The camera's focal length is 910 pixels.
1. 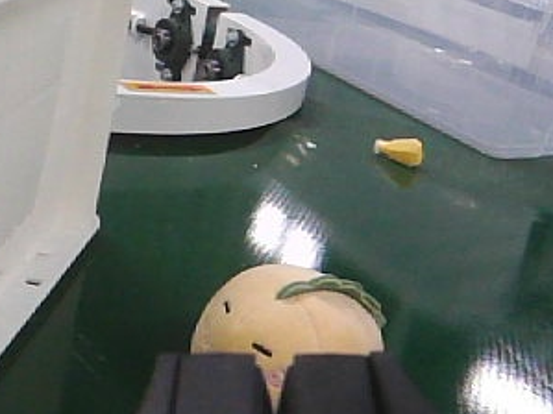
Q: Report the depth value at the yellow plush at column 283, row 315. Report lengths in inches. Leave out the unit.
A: 14.4
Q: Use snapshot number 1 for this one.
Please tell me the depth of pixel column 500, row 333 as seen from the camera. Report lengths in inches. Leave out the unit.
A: 22.3
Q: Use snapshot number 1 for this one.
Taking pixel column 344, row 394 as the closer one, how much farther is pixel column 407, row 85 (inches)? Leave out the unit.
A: 35.9
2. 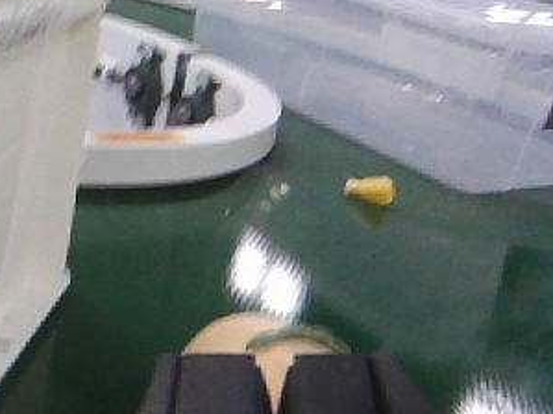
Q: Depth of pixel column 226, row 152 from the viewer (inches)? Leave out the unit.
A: 31.5
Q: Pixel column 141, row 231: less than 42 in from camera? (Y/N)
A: Y.
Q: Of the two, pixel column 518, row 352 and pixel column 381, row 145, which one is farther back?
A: pixel column 381, row 145
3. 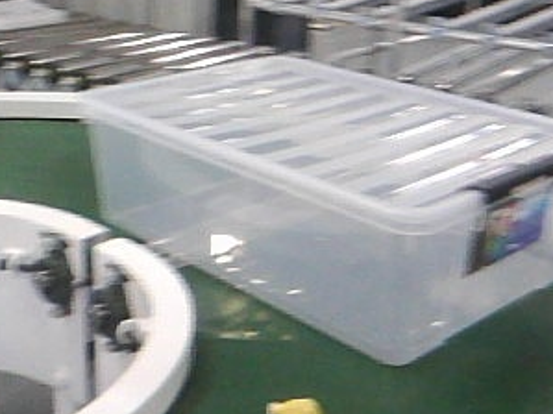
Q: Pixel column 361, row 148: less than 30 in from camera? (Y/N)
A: N.
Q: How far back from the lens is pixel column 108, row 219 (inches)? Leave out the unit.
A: 49.7
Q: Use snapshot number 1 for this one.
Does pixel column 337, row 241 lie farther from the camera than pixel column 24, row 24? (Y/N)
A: Y.
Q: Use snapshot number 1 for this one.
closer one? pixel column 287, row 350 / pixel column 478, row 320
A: pixel column 287, row 350
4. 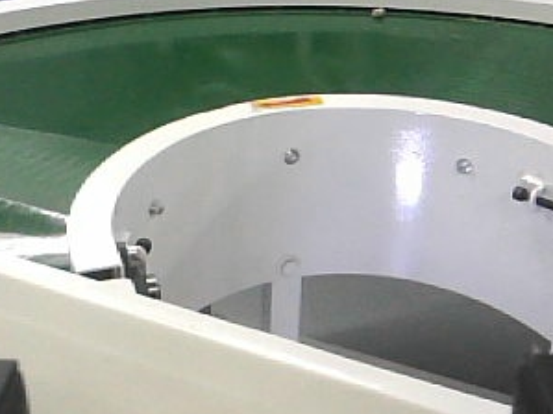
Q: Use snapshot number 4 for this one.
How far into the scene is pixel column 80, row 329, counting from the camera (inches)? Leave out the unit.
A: 15.2
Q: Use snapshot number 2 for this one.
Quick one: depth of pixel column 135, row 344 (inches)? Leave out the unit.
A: 20.1
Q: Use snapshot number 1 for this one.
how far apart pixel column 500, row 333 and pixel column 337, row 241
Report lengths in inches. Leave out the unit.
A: 5.2
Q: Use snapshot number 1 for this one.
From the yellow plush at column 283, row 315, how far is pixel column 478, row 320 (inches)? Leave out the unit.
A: 9.7
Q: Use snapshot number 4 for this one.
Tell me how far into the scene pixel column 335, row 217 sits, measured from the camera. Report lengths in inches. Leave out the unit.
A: 44.5
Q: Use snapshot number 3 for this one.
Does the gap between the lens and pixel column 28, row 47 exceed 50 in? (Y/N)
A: Y.
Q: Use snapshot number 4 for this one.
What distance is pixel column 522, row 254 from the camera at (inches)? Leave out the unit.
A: 41.7
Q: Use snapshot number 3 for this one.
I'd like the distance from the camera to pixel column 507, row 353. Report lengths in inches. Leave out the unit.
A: 36.9
